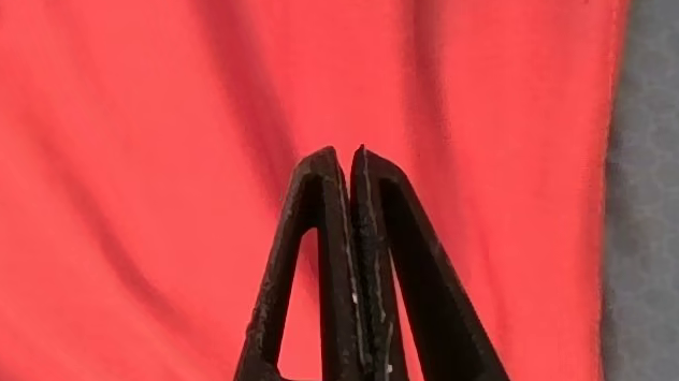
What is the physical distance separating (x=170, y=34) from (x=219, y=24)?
1.4cm

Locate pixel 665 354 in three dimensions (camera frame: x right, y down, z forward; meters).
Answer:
(0.088, 0.045, 0.194)

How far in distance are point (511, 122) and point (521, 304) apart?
0.163ft

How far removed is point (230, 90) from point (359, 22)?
1.61 inches

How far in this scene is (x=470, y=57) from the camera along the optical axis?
18.1cm

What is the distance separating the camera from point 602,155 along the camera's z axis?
0.588 ft

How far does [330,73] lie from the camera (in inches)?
7.31

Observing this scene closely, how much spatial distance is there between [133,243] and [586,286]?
0.132 metres

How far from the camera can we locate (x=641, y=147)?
18.4 cm

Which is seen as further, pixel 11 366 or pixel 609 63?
pixel 11 366

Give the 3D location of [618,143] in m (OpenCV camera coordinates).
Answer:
(0.072, -0.012, 0.185)

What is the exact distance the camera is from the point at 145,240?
0.692 feet

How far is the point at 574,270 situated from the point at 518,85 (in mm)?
51

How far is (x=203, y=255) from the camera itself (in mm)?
207

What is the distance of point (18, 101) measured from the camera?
0.693 feet

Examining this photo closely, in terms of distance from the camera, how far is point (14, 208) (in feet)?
0.730

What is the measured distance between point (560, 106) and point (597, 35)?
19mm

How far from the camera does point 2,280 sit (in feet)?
0.760

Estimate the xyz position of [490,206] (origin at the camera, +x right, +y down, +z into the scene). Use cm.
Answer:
(3.9, 0.4, 18.7)
